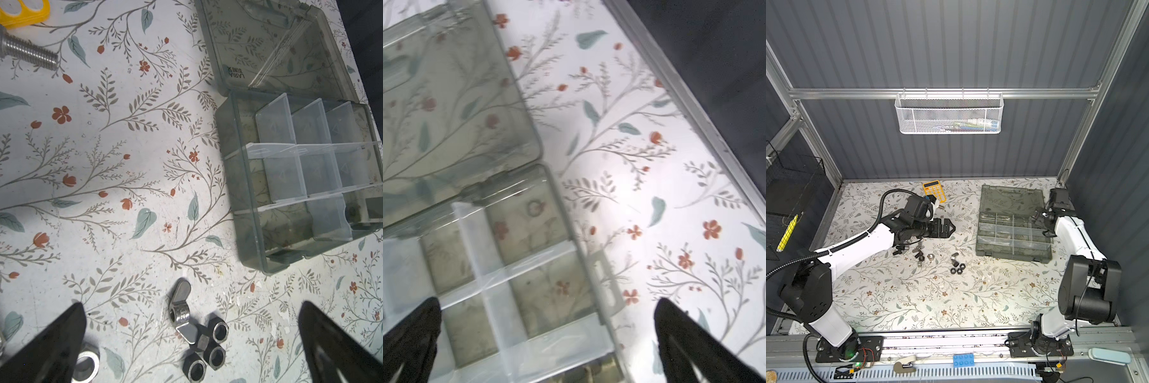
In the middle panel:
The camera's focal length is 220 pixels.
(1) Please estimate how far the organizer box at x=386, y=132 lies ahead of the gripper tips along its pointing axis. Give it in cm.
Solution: About 17.6 centimeters
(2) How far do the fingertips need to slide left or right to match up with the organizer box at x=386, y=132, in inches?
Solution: Left by 6.9 inches
